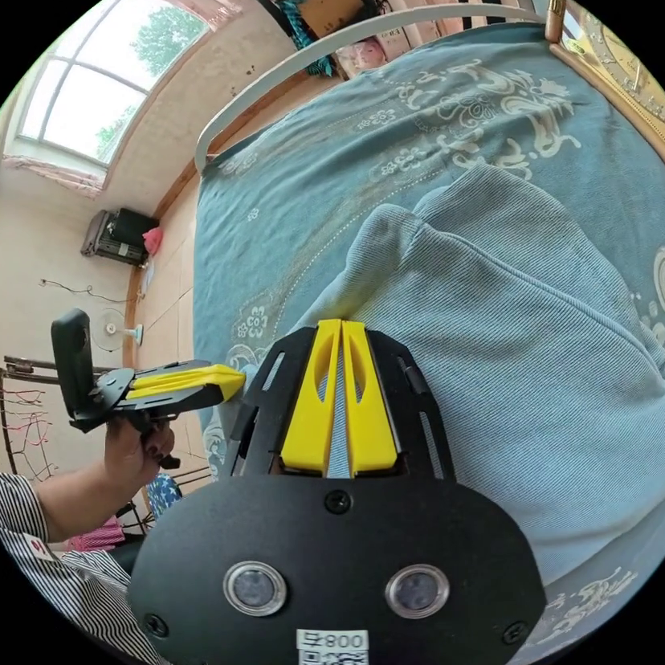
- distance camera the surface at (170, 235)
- Approximately 263.2cm
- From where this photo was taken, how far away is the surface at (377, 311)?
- Approximately 22.9cm
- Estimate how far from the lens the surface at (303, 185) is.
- Approximately 34.1cm
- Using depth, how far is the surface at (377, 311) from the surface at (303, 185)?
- Approximately 27.5cm
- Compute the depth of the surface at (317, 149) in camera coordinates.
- Approximately 33.8cm
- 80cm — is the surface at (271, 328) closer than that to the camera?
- Yep
